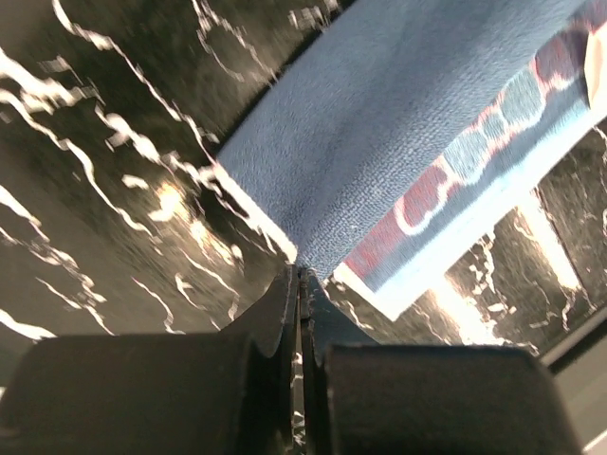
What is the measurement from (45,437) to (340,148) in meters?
0.16

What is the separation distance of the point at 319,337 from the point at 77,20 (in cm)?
18.3

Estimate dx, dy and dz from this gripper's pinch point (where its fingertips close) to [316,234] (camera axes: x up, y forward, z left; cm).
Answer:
(1.8, 0.8, -0.7)

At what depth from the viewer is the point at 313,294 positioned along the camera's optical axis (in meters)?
0.11

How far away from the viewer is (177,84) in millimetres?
186

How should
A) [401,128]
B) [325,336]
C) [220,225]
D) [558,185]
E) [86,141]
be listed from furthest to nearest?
[558,185] > [220,225] > [86,141] > [401,128] > [325,336]

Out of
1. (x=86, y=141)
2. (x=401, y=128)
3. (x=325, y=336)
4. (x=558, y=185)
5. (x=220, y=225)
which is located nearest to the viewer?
(x=325, y=336)

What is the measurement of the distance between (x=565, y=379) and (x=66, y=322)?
0.41 metres

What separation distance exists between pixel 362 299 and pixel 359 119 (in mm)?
132

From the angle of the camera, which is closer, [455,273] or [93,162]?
[93,162]

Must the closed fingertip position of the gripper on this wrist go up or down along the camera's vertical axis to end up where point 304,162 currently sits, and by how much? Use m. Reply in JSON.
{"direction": "up", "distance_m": 0.053}

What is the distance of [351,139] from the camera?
17.0 centimetres

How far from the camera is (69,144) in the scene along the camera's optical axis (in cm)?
18.4

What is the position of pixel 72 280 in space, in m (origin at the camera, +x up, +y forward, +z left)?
(-0.028, 0.207, 0.131)

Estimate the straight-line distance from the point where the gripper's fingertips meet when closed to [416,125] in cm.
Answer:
8.1

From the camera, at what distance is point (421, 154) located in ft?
0.51

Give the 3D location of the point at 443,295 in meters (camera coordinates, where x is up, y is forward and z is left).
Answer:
(-0.048, 0.273, -0.103)

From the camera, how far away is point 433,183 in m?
0.23

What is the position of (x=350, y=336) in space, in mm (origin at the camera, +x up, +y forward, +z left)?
(-23, 81, -10)

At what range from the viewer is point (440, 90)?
154mm

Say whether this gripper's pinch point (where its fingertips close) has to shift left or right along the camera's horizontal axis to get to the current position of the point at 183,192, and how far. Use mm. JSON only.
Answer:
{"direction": "left", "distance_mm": 65}

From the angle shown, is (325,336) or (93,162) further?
(93,162)

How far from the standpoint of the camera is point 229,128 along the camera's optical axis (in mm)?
199

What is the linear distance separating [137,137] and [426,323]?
232 millimetres

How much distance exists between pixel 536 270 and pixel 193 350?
318 millimetres

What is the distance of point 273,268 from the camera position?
9.19 inches

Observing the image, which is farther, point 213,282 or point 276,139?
point 213,282
